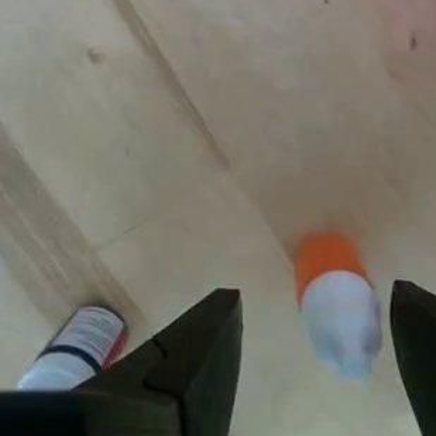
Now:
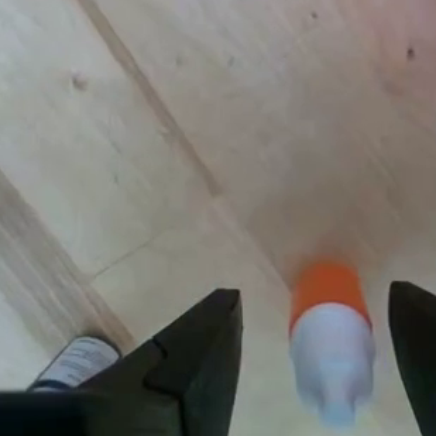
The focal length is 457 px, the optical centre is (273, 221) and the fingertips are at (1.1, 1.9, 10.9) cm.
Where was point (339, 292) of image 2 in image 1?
[343, 261]
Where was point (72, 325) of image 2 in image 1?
[77, 295]
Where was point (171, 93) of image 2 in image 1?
[186, 71]
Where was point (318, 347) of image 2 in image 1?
[328, 310]
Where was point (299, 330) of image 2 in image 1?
[309, 296]
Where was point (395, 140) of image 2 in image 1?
[396, 123]
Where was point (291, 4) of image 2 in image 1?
out of view
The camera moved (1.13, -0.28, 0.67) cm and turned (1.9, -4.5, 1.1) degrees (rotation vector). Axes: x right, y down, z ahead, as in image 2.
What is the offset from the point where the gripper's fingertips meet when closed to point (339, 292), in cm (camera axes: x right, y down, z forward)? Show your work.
Match in image 1: (343, 261)
Lens distortion: small
Corrected for the turn = (343, 261) rotated by (-1.9, 4.5, -1.1) degrees = (381, 275)
Disparity in x = 381 - 339 = 42 px
Pixels from centre = 381 - 273 = 108 px
Depth = (focal length * move right - pixels from centre * move ahead) / disparity = (457 * 1.13 - 108 * 0.67) / 42 = (516.41 - 72.36) / 42 = 444.05 / 42 = 10.6 cm
Right of the camera = (x - centre x) * depth / focal length = (339 - 273) * 10.6 / 457 = 1.5 cm
Down from the camera = (y - centre y) * depth / focal length = (292 - 221) * 10.6 / 457 = 1.6 cm
From the fingertips = (right, down, depth) - fingertips = (1.5, 1.6, 10.6) - (1.1, 1.9, 10.9) = (0.4, -0.3, -0.3) cm
Between the fingers? yes
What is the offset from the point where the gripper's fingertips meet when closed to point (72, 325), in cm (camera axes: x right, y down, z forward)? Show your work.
Match in image 1: (77, 295)
Lens distortion: small
Corrected for the turn = (77, 295) rotated by (-1.9, 4.5, -1.1) degrees = (119, 312)
Disparity in x = 119 - 72 = 47 px
Pixels from centre = 119 - 273 = -154 px
Depth = (focal length * move right - pixels from centre * move ahead) / disparity = (457 * 1.13 - (-154) * 0.67) / 47 = (516.41 - (-103.18)) / 47 = 619.59 / 47 = 13.2 cm
Right of the camera = (x - centre x) * depth / focal length = (72 - 273) * 13.2 / 457 = -5.8 cm
Down from the camera = (y - centre y) * depth / focal length = (325 - 221) * 13.2 / 457 = 3.0 cm
From the fingertips = (right, down, depth) - fingertips = (-5.8, 3.0, 13.2) - (1.1, 1.9, 10.9) = (-6.9, 1.1, 2.3) cm
Between the fingers? no
